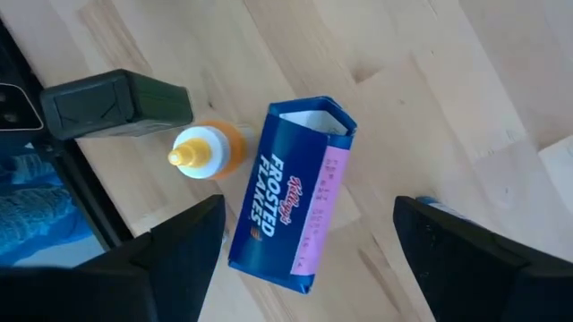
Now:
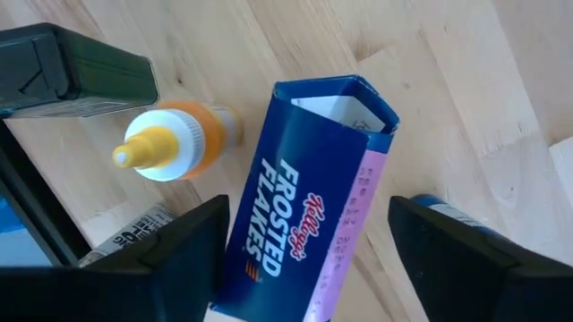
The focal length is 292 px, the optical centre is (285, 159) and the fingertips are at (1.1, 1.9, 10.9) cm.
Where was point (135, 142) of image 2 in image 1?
[182, 148]
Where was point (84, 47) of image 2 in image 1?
[144, 84]
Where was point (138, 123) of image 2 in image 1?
[182, 136]
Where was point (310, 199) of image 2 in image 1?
[291, 180]
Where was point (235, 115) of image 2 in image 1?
[255, 131]
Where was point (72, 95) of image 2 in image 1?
[135, 118]
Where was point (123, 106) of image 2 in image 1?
[167, 127]
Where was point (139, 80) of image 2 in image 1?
[179, 106]
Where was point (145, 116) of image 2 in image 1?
[187, 131]
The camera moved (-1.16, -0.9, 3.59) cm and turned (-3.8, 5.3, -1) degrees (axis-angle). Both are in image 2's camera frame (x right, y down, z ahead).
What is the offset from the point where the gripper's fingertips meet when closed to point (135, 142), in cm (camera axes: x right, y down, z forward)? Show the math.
In image 1: (182, 148)
Lens distortion: small
With the camera's turn undone = (182, 148) rotated by (3.8, -5.3, 1) degrees = (150, 126)
Disparity in y = 126 − 142 = -16 px
Pixels from centre = 126 − 159 = -33 px
Depth = (focal length × move down − pixels from centre × move ahead) ÷ disparity = (292 × (-0.9) − (-33) × 3.59) ÷ (-16) = (-262.8 − (-118.47)) ÷ (-16) = -144.33 ÷ (-16) = 9.0 cm
Right of the camera = (x − centre x) × depth ÷ focal length = (135 − 285) × 9.0 ÷ 292 = -4.6 cm
Down from the camera = (y − centre y) × depth ÷ focal length = (142 − 159) × 9.0 ÷ 292 = -0.5 cm
Offset = (right, down, depth) − fingertips = (-4.6, -0.5, 9.0) − (1.1, 1.9, 10.9) = (-5.7, -2.4, -1.9) cm
Between the fingers? no
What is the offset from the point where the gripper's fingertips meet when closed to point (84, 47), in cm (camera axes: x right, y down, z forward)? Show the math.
In image 1: (144, 84)
Lens distortion: small
With the camera's turn undone = (144, 84) rotated by (3.8, -5.3, 1) degrees = (107, 56)
Disparity in x = 107 − 84 = 23 px
Pixels from centre = 107 − 285 = -178 px
Depth = (focal length × move right − pixels from centre × move ahead) ÷ disparity = (292 × (-1.16) − (-178) × 3.59) ÷ 23 = (-338.72 − (-639.02)) ÷ 23 = 300.3 ÷ 23 = 13.1 cm
Right of the camera = (x − centre x) × depth ÷ focal length = (84 − 285) × 13.1 ÷ 292 = -9.0 cm
Down from the camera = (y − centre y) × depth ÷ focal length = (47 − 159) × 13.1 ÷ 292 = -5.0 cm
Offset = (right, down, depth) − fingertips = (-9.0, -5.0, 13.1) − (1.1, 1.9, 10.9) = (-10.1, -6.9, 2.2) cm
Between the fingers? no
